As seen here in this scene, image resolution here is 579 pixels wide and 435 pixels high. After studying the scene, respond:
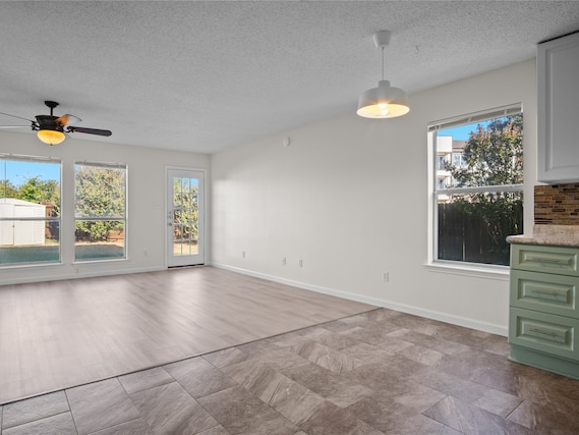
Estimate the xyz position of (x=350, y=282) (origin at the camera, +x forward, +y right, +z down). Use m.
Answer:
(5.06, 0.85, 0.91)

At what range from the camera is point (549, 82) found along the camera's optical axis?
3024 millimetres

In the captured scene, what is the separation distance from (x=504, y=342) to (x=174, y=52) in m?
3.97

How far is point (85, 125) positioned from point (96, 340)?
12.1ft

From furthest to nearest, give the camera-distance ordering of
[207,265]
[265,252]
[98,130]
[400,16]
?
[207,265]
[265,252]
[98,130]
[400,16]

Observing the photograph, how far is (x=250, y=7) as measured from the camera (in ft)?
8.16

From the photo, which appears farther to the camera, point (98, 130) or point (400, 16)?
point (98, 130)

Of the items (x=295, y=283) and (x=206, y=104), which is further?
(x=295, y=283)

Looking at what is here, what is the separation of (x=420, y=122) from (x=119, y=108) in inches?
151

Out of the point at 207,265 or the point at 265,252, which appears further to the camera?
the point at 207,265

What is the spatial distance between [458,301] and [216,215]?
5.63m

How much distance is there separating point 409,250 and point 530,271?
5.03 ft

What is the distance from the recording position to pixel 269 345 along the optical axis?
3290mm

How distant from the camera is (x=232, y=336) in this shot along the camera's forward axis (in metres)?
3.52

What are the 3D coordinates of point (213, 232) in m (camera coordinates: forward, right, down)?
(8.32, -1.77, 0.35)

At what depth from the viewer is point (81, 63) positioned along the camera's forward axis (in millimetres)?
3358

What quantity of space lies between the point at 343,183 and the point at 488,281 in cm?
224

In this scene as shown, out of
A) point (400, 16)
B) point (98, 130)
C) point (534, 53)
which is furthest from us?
point (98, 130)

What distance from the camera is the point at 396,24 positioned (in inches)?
108

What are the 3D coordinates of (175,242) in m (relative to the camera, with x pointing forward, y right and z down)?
(7.91, -2.51, 0.56)

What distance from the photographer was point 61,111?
4841 millimetres

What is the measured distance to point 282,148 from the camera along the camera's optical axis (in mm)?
6296

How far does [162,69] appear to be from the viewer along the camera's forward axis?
3.53m
